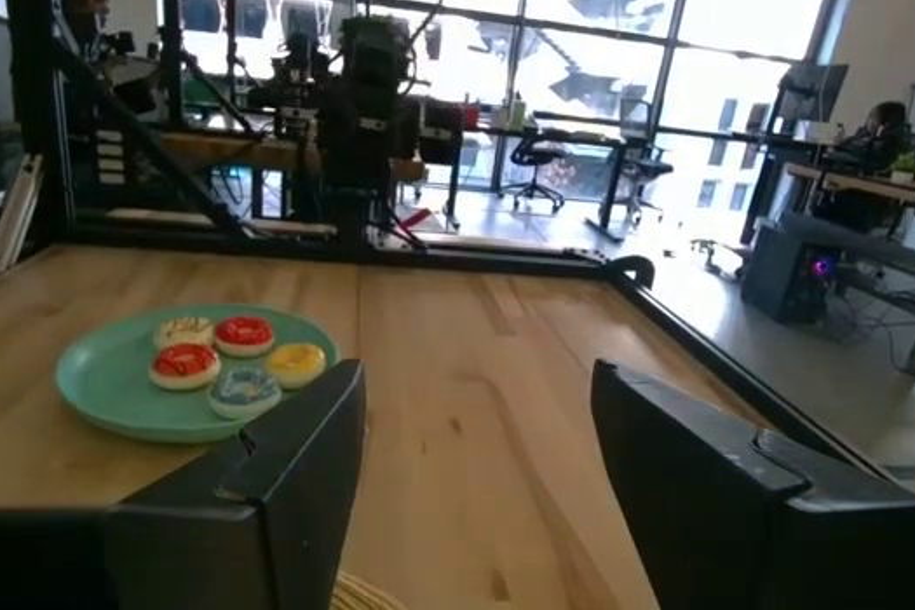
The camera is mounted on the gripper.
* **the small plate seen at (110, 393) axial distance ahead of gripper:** 9.9 inches
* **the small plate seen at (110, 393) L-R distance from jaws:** left 9.5 inches
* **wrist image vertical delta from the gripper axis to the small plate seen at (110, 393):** down 5.9 inches
